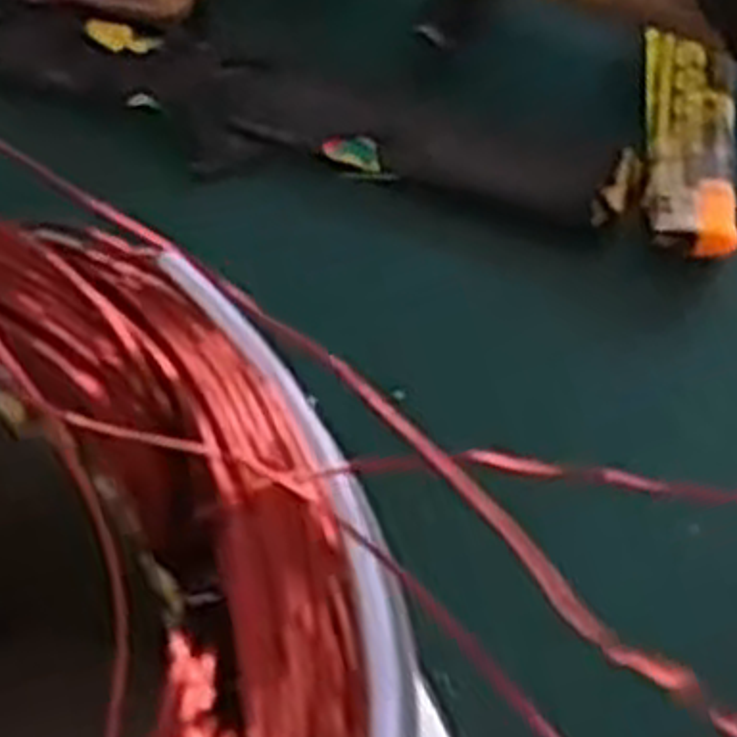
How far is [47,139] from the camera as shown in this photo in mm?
400

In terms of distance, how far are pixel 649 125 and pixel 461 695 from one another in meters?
0.163

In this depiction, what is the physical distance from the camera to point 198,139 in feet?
1.279

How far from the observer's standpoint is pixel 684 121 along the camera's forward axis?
0.381 metres

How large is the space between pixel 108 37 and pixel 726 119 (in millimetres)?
169

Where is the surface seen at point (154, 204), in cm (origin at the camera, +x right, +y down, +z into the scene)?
(-5.8, -4.4, 39.1)

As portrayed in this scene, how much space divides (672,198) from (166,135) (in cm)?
13.5

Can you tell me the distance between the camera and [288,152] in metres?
0.388

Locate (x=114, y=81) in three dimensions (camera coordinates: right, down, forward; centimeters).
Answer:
(-6.9, -7.8, 39.5)

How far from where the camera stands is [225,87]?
15.32 inches

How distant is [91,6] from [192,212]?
0.227 ft

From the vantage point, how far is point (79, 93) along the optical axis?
397mm

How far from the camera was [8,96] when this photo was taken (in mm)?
402

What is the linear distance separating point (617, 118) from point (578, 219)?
0.037m

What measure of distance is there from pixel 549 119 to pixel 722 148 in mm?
46

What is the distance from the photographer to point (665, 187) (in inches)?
14.68

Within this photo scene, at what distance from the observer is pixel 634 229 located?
0.375 metres

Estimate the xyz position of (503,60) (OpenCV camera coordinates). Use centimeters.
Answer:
(3.7, -8.5, 39.9)
